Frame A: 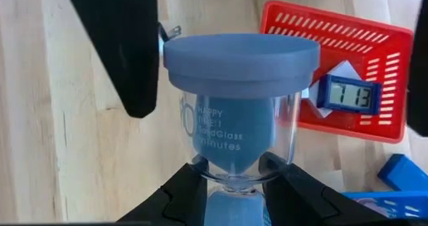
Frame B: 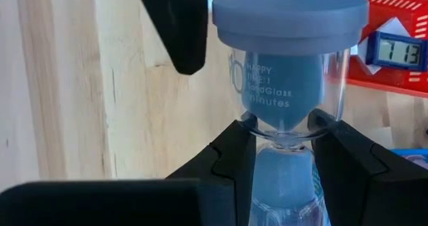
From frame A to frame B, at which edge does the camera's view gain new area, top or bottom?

bottom

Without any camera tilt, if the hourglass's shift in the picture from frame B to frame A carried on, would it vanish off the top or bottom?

bottom

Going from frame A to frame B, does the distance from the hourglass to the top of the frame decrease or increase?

decrease

